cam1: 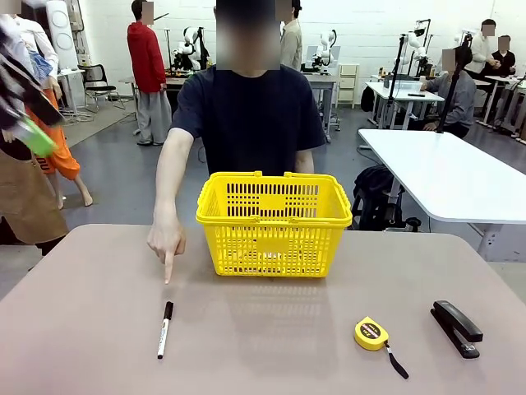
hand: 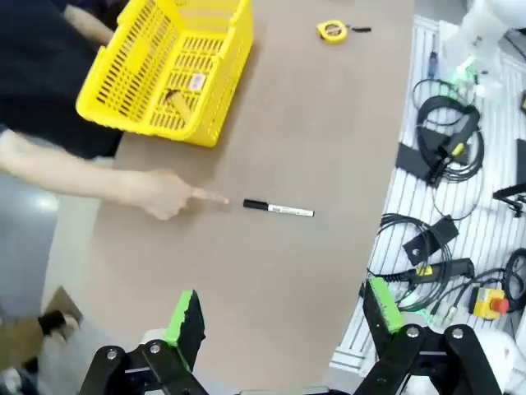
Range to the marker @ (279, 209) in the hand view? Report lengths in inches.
23
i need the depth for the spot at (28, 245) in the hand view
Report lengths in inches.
66
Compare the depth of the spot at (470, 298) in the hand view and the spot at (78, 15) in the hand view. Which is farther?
spot at (470, 298) in the hand view
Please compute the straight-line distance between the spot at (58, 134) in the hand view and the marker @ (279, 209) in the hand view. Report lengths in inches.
24
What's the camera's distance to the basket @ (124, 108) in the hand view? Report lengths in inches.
22
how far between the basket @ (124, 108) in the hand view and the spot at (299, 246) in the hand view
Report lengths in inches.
18
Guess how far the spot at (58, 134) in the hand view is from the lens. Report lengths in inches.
25
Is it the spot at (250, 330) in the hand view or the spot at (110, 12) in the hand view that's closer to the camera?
spot at (250, 330) in the hand view
